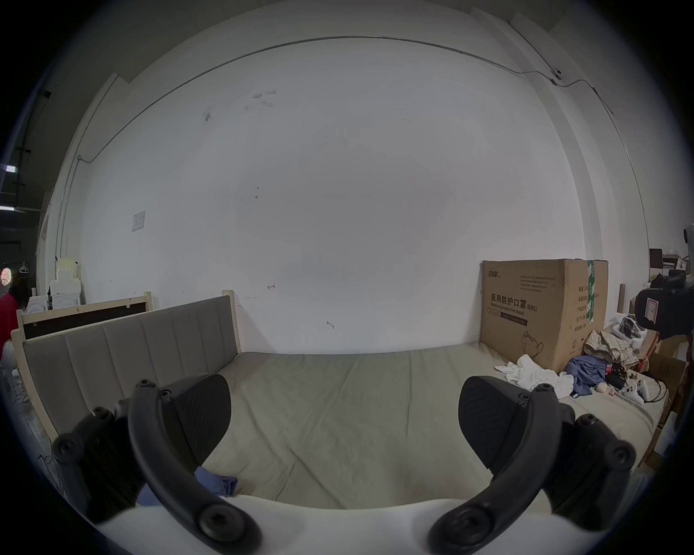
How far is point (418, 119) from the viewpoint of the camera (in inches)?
41.49

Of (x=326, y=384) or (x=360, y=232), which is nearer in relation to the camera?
(x=326, y=384)

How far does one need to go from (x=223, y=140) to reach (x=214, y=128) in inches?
8.19

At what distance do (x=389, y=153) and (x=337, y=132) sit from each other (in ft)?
1.165

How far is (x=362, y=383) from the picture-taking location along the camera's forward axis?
2.547 ft

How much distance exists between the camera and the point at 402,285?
43.85 inches

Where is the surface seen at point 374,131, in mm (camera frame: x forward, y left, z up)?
(1072, -173, 921)

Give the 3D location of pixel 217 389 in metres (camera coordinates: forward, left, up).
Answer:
(0.072, 0.058, -0.050)

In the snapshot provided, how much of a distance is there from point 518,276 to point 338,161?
1.155m

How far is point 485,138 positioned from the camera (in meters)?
1.030

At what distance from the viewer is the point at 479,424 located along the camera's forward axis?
0.061 metres

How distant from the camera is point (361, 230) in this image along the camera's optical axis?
1.108 meters

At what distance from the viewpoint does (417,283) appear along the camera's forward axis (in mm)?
1110

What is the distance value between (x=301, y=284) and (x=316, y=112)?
114.7 centimetres

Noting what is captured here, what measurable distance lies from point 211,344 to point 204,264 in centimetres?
57.2

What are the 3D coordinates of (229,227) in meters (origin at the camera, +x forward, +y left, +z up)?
(1.128, 0.733, 0.319)

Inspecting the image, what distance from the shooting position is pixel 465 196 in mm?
1068

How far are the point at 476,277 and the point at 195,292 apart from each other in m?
1.824

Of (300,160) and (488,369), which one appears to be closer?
(488,369)

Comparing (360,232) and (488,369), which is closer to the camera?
(488,369)

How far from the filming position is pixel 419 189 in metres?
1.080
